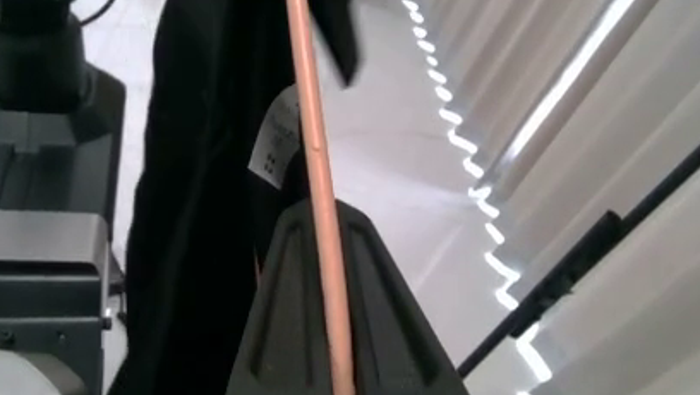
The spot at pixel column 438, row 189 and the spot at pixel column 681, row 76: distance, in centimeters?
86.1
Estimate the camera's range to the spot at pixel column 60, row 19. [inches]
16.7
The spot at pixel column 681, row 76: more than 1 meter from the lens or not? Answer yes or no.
yes
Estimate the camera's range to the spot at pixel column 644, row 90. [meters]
1.592
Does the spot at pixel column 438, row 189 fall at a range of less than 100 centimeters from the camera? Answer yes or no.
no
